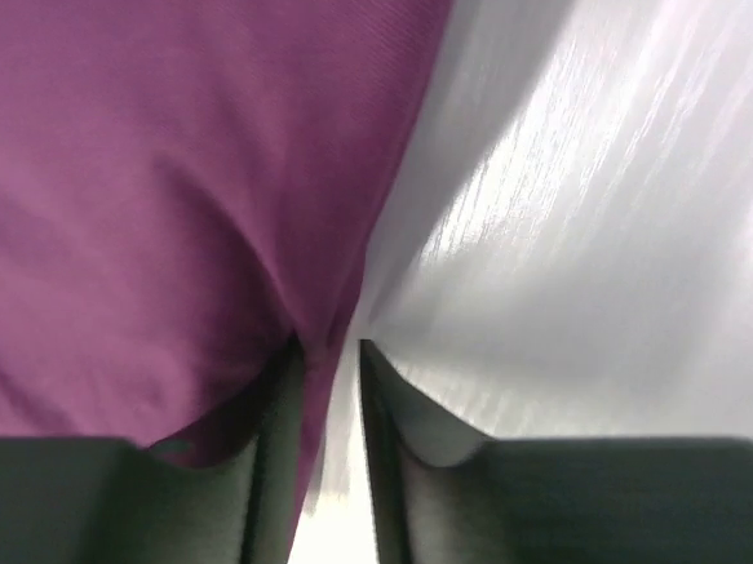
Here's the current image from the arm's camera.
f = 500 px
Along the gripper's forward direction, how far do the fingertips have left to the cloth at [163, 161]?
About 0.025 m
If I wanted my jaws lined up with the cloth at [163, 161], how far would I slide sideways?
Left by 0.042 m
